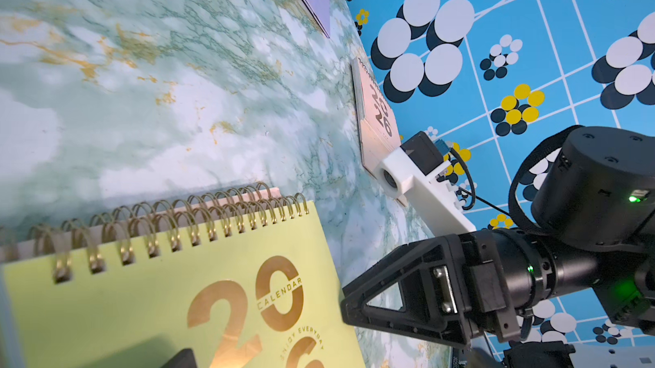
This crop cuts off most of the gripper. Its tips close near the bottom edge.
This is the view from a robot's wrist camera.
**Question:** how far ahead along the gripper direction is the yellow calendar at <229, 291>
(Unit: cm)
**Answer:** The yellow calendar at <229, 291> lies ahead of the gripper tips, along the gripper axis, by 3.3 centimetres.

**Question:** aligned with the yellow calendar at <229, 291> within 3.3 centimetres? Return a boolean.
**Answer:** False

